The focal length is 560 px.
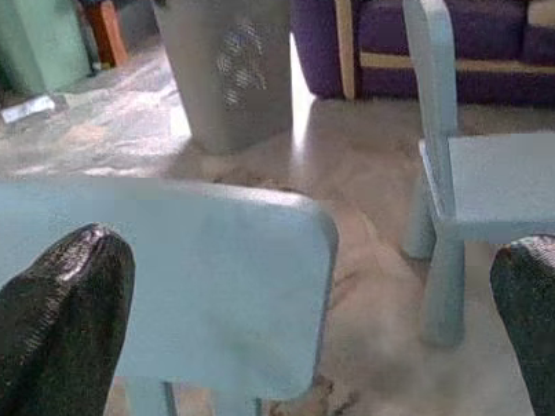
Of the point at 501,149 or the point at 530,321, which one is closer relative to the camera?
the point at 530,321

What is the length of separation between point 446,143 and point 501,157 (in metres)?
0.240

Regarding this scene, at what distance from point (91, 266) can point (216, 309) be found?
14.51 inches

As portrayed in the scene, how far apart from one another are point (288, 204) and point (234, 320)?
0.357 ft

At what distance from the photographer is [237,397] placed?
48.2 centimetres

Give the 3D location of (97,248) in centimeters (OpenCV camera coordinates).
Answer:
(-2.8, 0.6, 8.7)

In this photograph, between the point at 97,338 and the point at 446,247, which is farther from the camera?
the point at 446,247

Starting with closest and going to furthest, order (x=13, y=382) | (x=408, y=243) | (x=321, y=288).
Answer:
(x=13, y=382)
(x=321, y=288)
(x=408, y=243)

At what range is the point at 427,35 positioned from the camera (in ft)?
2.524

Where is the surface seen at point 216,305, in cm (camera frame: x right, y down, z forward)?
(-4.8, 7.7, 44.1)

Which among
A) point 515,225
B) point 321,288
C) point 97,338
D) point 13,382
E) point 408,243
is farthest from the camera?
point 408,243

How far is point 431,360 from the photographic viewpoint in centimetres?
104.0

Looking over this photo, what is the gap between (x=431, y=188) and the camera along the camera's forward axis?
0.990m

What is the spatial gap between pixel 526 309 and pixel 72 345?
70 mm

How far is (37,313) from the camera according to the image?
0.069 meters

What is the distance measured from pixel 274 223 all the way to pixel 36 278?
32.8 cm

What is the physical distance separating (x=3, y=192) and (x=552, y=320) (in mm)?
467

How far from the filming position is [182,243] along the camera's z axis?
430 millimetres

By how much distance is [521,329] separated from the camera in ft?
0.311

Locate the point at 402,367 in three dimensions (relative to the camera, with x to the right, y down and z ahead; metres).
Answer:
(0.233, 0.296, 1.035)

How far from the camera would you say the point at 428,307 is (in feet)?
3.449

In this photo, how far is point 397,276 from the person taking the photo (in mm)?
1229

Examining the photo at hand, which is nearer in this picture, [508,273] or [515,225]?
[508,273]
